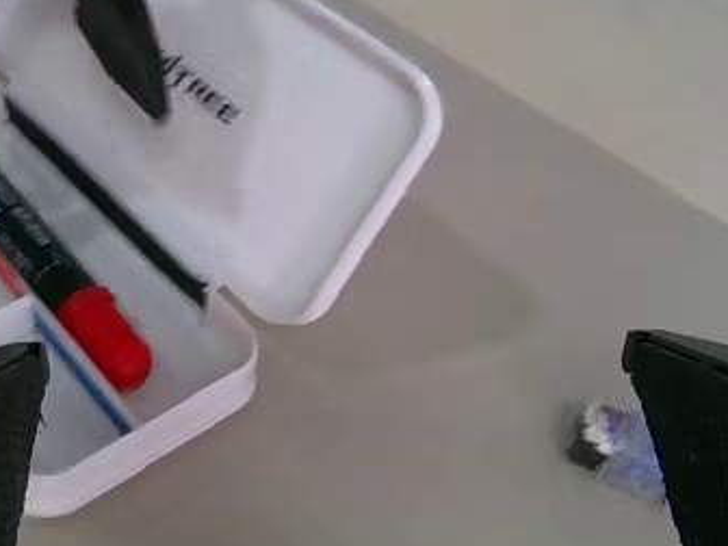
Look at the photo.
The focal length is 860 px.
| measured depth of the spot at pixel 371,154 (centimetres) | 25.8 |
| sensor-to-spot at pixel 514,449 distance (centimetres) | 26.6 |
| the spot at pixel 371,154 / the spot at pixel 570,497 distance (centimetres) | 11.7 |
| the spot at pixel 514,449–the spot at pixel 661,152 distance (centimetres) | 20.2 |
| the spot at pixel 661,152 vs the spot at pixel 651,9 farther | spot at pixel 651,9 |
